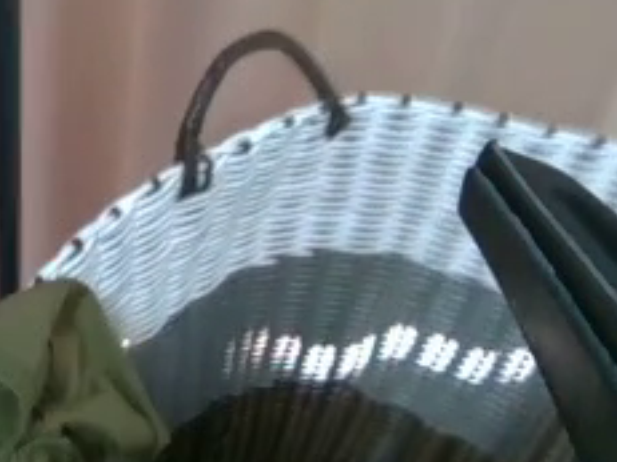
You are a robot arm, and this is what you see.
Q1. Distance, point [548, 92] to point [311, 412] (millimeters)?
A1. The distance is about 384 millimeters.

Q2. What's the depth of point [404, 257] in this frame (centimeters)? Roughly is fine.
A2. Roughly 79 centimeters from the viewpoint.

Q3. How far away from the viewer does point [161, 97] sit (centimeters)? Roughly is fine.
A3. I'd estimate 85 centimeters.

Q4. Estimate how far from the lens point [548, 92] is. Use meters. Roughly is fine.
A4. Depth: 0.91 meters.

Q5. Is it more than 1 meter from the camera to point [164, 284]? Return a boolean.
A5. False

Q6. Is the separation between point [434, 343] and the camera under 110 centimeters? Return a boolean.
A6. True

